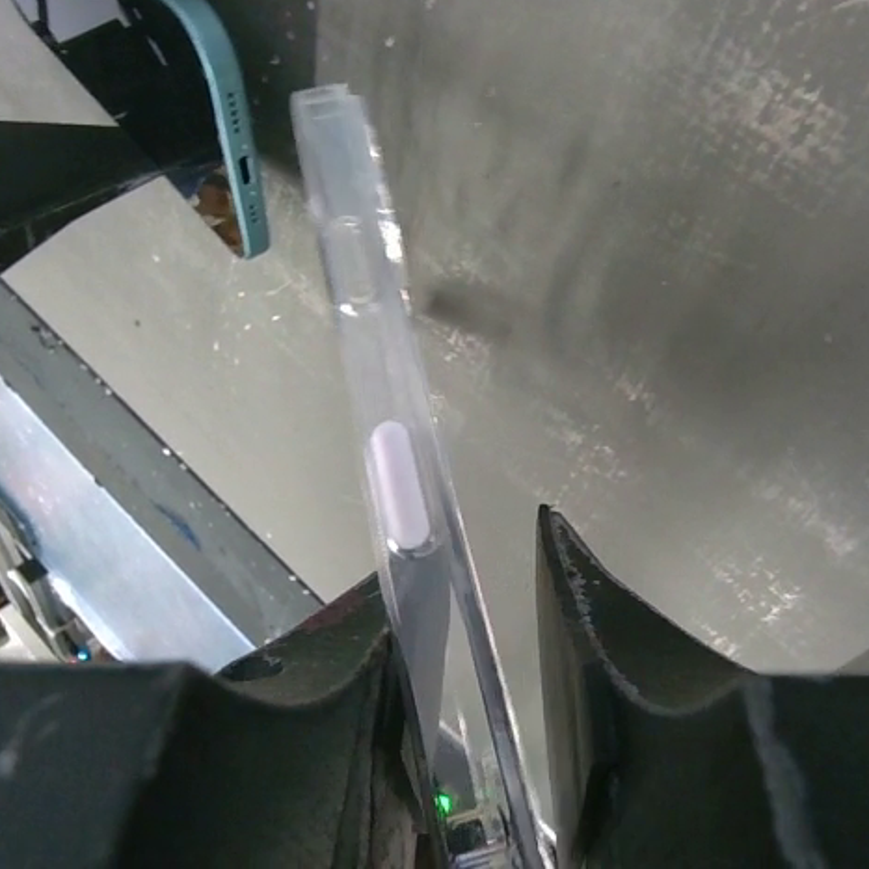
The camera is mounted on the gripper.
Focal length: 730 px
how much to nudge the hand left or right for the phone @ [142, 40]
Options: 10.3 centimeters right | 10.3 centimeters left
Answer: 10.3 centimeters left
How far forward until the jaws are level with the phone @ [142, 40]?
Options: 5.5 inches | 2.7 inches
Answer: 5.5 inches
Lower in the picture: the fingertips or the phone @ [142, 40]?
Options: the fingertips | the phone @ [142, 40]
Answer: the fingertips
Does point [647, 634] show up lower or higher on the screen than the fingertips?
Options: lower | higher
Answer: lower
